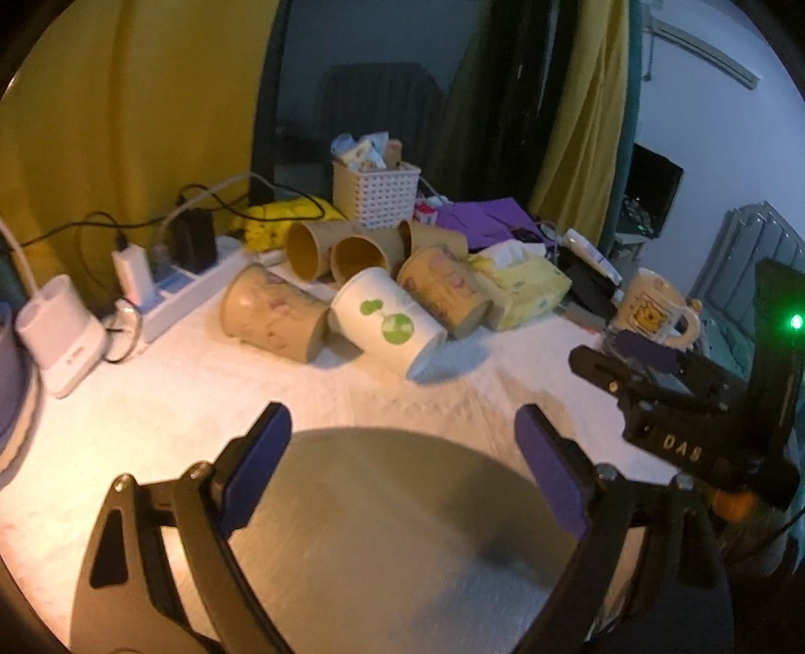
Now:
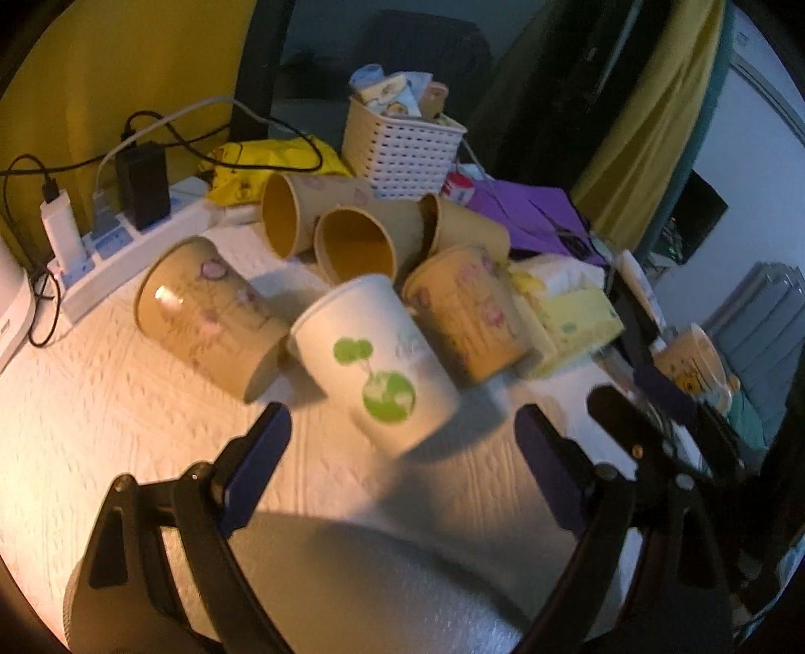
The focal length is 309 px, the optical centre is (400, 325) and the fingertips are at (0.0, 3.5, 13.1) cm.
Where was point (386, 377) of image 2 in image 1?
[394, 317]
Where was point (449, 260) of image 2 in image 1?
[421, 255]
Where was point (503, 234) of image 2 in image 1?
[463, 239]
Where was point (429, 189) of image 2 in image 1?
[403, 219]
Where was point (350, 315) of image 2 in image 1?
[366, 289]
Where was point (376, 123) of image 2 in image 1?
[356, 178]
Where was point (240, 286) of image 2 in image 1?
[294, 286]
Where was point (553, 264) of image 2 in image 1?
[497, 246]
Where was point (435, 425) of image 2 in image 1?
[429, 340]
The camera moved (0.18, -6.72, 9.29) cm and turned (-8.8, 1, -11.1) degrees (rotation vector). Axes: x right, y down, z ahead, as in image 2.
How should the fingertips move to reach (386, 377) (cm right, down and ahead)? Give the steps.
In image 1: (394, 317)
Lens distortion: small
Corrected for the turn = (394, 317) rotated by (8.8, -1, 11.1) degrees = (395, 268)
Shift in y = 268 - 377 = -109 px
Pixels from centre = 268 - 325 = -57 px
Depth = (focal length · move down - pixels from centre · move ahead) / shift = (309 · (-6.72) - (-57) · 9.29) / (-109) = (-2076.48 - (-529.53)) / (-109) = -1546.95 / (-109) = 14.2 cm
Right of the camera = (x - centre x) · depth / focal length = (386 - 400) · 14.2 / 309 = -0.6 cm
Down from the camera = (y - centre y) · depth / focal length = (377 - 325) · 14.2 / 309 = 2.4 cm
From the fingertips = (right, down, depth) - fingertips = (-0.6, 2.4, 14.2) - (0.0, 3.5, 13.1) = (-0.6, -1.1, 1.1) cm
Between the fingers? maybe
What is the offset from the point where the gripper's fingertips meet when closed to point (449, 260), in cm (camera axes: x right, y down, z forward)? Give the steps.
In image 1: (421, 255)
Lens distortion: small
Corrected for the turn = (421, 255) rotated by (8.8, -1, 11.1) degrees = (435, 209)
Shift in y = 209 - 260 = -51 px
Pixels from centre = 209 - 325 = -116 px
Depth = (focal length · move down - pixels from centre · move ahead) / shift = (309 · (-6.72) - (-116) · 9.29) / (-51) = (-2076.48 - (-1077.64)) / (-51) = -998.84 / (-51) = 19.6 cm
Right of the camera = (x - centre x) · depth / focal length = (449 - 400) · 19.6 / 309 = 3.1 cm
Down from the camera = (y - centre y) · depth / focal length = (260 - 325) · 19.6 / 309 = -4.1 cm
From the fingertips = (right, down, depth) - fingertips = (3.1, -4.1, 19.6) - (0.0, 3.5, 13.1) = (3.1, -7.6, 6.5) cm
Between the fingers? no
